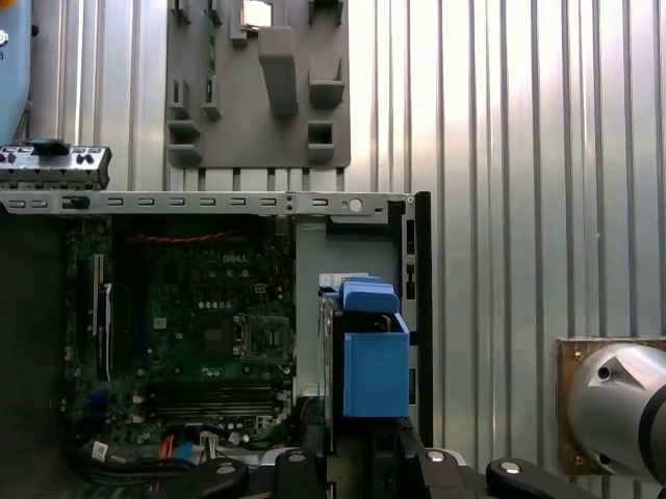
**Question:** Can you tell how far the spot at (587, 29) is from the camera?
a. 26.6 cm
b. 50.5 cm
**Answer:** b. 50.5 cm

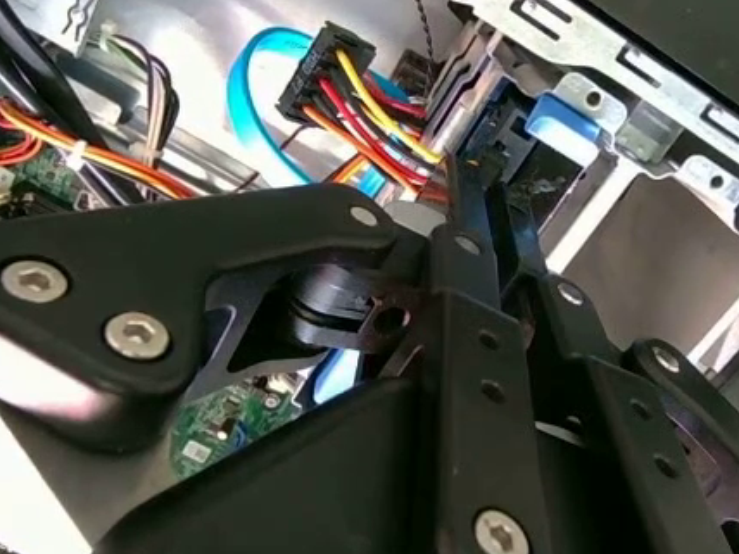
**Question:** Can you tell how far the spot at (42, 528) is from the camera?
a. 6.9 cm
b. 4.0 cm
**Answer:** a. 6.9 cm

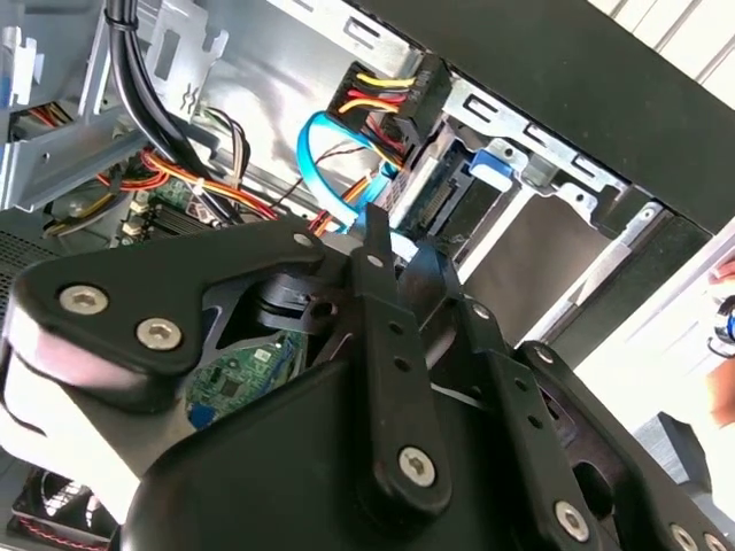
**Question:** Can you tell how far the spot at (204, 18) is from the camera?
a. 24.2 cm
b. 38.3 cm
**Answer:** a. 24.2 cm

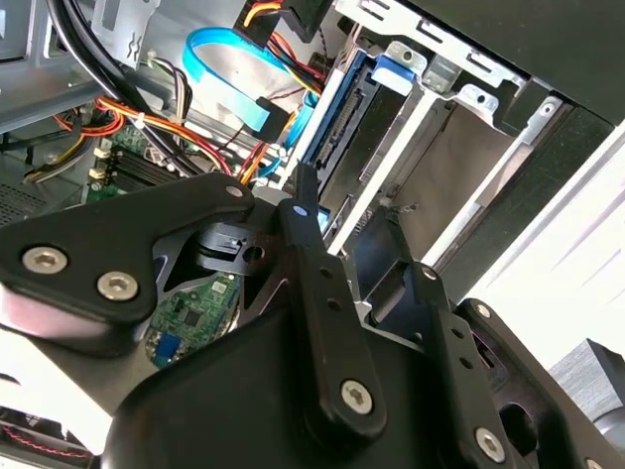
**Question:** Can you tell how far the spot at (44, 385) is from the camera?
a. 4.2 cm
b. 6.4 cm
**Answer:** b. 6.4 cm

